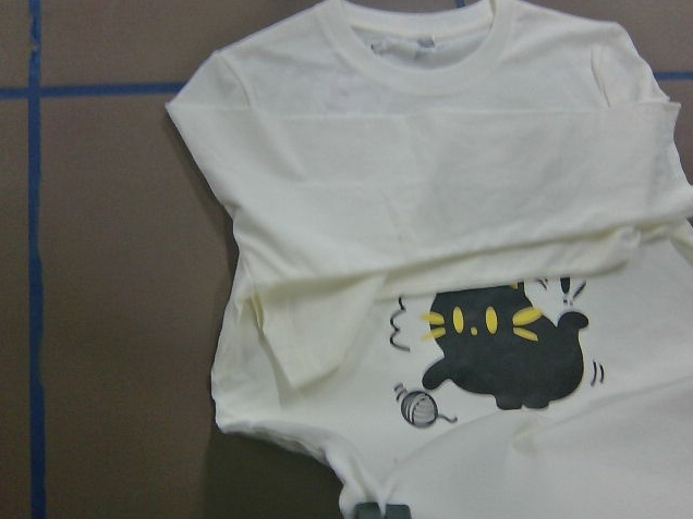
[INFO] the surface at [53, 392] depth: 37.7 cm
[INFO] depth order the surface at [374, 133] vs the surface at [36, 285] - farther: The surface at [374, 133]
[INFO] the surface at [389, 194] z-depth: 45.3 cm
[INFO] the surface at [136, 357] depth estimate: 39.2 cm
